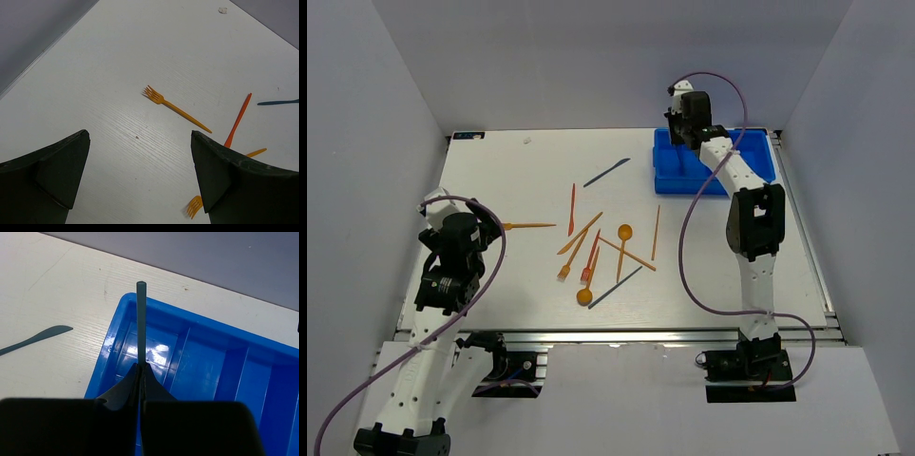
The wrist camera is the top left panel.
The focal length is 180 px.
quick check: the red-orange knife near (x=238, y=119) left or right of the tool tip
Use a full sentence.
=> To center on the red-orange knife near (x=238, y=119), the arm must translate right.
what's the forward distance to the red-orange knife near (x=238, y=119) from the fingertips along the approach axis
Use a full sentence.
=> The axial distance from the jaws to the red-orange knife near (x=238, y=119) is 18.5 cm.
How far does the orange fork near (x=175, y=108) sit to either side of the jaws? Use a full sentence.
=> The lateral move that lines the hand up with the orange fork near (x=175, y=108) is 6.9 cm right.
How far ahead along the tool axis is the orange fork near (x=175, y=108) from the TCP? Use a full sentence.
=> Looking down the gripper's axis, the fingertips are behind the orange fork near (x=175, y=108) by 18.3 cm.
